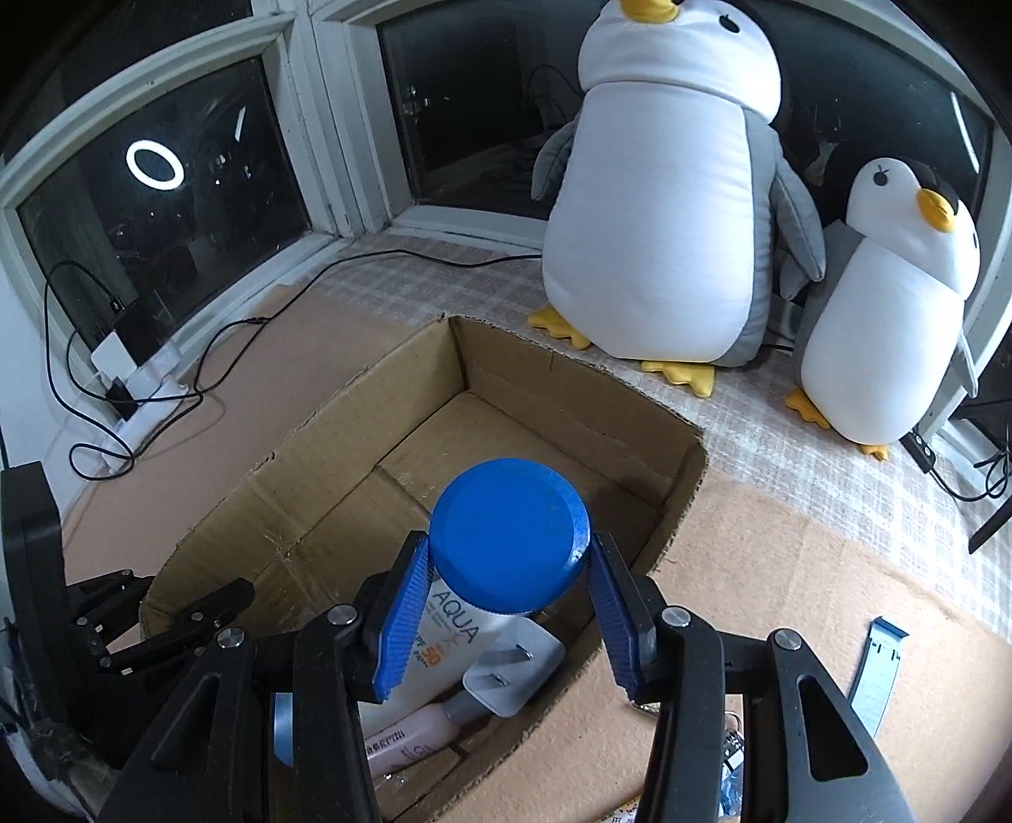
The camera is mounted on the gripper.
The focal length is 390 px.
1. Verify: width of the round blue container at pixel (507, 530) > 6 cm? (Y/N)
N
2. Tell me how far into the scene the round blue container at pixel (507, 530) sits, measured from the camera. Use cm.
roughly 11.2 cm
